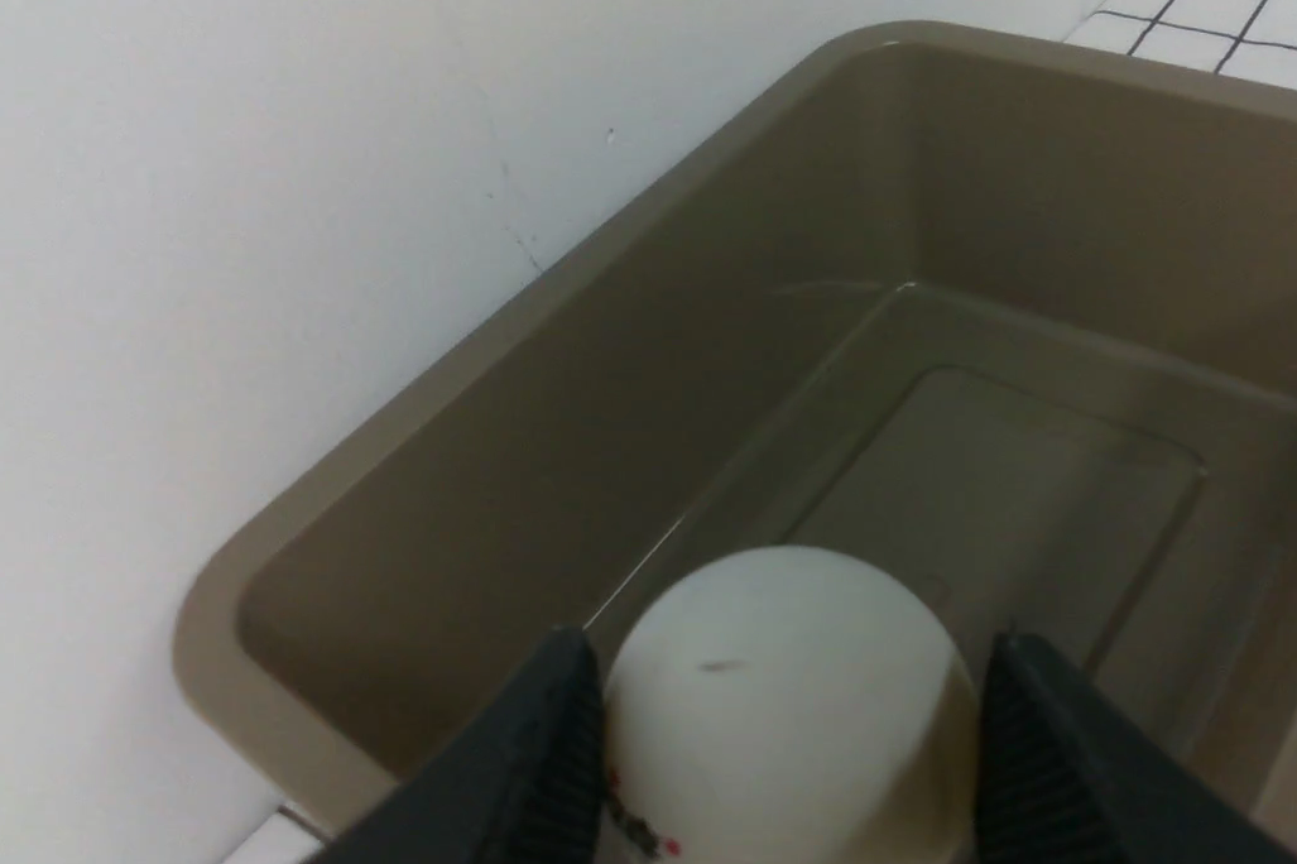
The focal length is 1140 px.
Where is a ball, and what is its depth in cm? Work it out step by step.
Location: (788, 684)
Opposite edges: (605, 711), (976, 711)
Apparent size = 976 − 605 = 371 px
Real size ≈ 3.6 cm
Distance from the camera = focal length × real size / apparent size = 1140 × 3.6 / 371 = 11.1 cm
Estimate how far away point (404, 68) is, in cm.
26.3
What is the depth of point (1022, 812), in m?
0.101
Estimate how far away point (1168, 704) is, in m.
0.309
